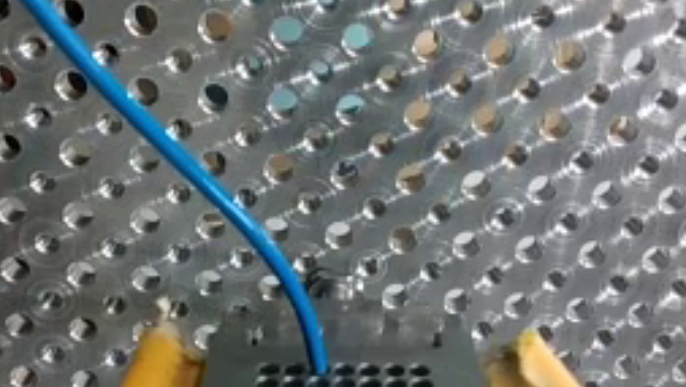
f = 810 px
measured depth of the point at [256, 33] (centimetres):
23
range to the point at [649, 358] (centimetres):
27
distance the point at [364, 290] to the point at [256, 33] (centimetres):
9
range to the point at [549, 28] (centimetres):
23
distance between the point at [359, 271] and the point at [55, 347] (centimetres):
10
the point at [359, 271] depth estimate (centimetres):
26
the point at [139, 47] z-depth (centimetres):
23
